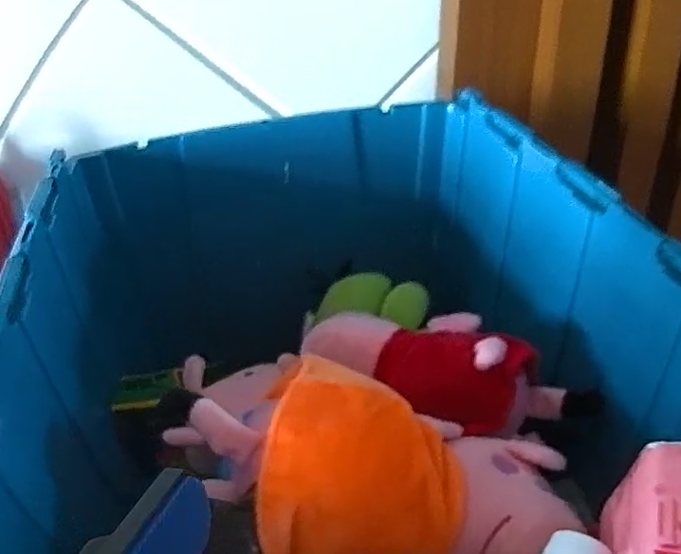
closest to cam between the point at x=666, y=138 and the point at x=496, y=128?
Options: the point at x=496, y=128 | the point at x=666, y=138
the point at x=496, y=128
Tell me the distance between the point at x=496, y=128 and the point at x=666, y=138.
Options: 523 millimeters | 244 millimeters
523 millimeters
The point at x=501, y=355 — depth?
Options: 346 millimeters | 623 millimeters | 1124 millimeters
346 millimeters
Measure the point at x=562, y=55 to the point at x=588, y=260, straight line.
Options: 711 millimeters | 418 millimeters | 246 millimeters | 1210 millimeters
418 millimeters
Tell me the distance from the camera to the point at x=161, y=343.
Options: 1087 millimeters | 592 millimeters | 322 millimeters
592 millimeters
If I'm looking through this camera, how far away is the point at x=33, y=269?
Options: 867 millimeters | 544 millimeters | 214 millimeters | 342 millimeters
342 millimeters
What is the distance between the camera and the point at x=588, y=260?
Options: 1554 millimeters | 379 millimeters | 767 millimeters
379 millimeters
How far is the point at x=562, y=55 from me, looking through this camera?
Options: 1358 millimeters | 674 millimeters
674 millimeters
